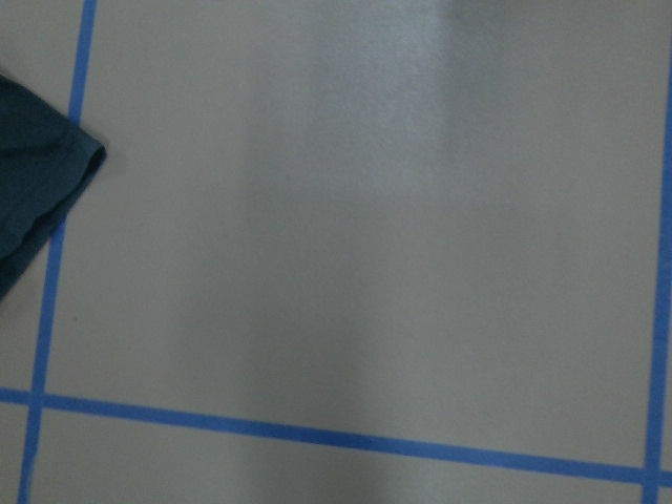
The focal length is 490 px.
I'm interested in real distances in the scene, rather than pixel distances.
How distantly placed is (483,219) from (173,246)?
0.206 m

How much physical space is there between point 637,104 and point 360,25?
18.7 cm

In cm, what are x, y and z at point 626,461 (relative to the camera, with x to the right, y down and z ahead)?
(17.8, 13.0, 29.7)

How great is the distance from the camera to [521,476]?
0.989ft

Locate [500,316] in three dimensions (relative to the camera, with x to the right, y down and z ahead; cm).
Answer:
(10.4, 4.2, 30.9)

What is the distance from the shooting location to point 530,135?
314 millimetres

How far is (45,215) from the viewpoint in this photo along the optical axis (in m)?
0.335

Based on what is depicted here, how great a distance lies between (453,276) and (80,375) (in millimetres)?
257

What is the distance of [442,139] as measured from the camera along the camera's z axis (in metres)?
0.319

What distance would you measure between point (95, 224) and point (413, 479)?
0.270 metres

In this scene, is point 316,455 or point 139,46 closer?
point 316,455

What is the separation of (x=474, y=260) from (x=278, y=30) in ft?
0.666

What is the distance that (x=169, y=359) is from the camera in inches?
12.70

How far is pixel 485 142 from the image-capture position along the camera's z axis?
0.316 metres

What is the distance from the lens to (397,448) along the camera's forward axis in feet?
1.010

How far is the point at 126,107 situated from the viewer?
0.337m

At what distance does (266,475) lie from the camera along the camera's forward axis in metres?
0.313

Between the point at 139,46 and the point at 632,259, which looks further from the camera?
the point at 139,46

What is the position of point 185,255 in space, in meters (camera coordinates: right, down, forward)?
(-0.102, 0.004, 0.327)

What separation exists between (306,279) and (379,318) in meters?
0.054

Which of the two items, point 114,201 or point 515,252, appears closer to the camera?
point 515,252
